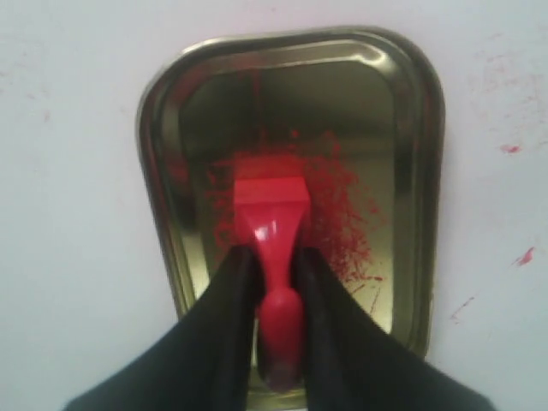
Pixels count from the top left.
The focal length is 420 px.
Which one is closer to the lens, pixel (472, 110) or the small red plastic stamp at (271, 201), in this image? the small red plastic stamp at (271, 201)
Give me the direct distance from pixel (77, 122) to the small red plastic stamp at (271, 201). ~63 millimetres
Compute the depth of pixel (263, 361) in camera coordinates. ~103 millimetres
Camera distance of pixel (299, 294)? ~101 millimetres
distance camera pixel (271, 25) ~118 millimetres
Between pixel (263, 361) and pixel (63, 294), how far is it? ~81 millimetres
